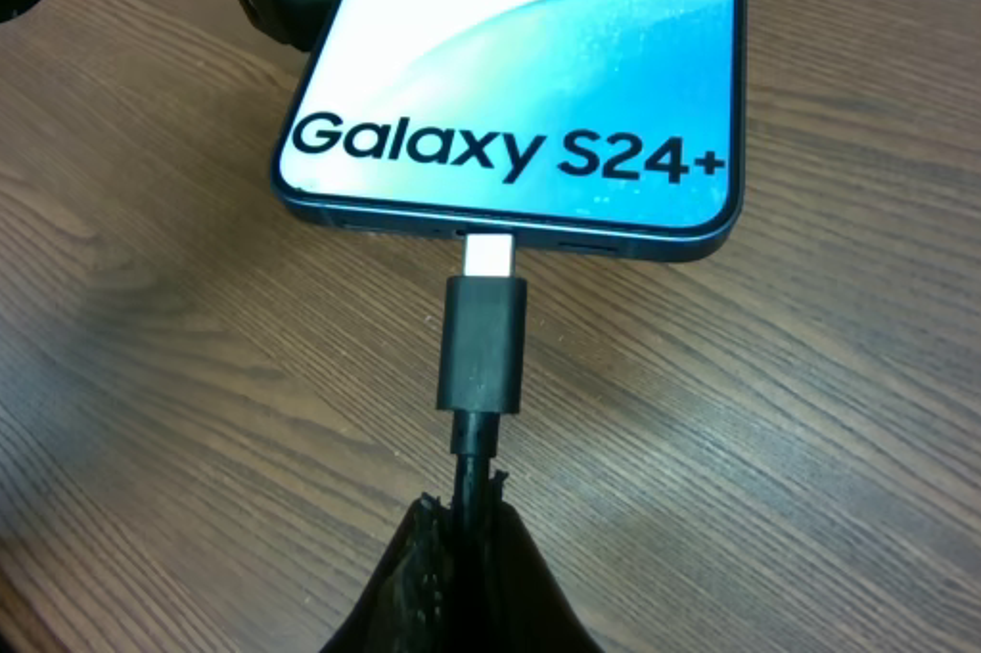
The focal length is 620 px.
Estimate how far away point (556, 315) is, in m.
0.322
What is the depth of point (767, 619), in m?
0.258
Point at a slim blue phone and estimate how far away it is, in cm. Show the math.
Location: (520, 98)
Edges: (290, 112), (742, 112)
Size in the image = 742 - 290 = 452 px
Physical size ≈ 7.4 cm
Distance from the camera = focal length · physical size / size in the image = 620 · 7.4 / 452 = 10.2 cm
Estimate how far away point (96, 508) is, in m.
0.352
